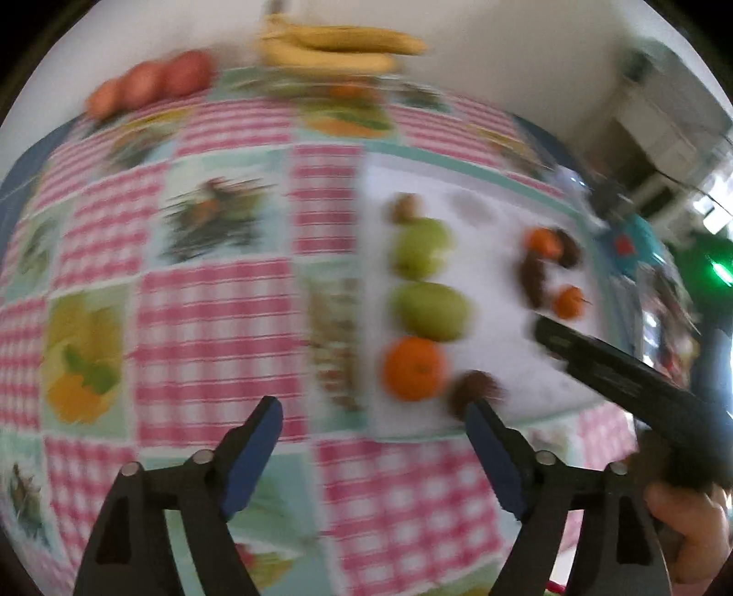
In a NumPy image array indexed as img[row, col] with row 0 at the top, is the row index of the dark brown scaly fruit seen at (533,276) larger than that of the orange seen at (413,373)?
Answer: no
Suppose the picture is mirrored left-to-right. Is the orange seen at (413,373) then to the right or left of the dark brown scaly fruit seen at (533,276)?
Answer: right
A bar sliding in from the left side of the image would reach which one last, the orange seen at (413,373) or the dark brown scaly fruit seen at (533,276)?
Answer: the dark brown scaly fruit
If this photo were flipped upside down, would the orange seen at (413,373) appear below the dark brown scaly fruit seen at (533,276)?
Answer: no
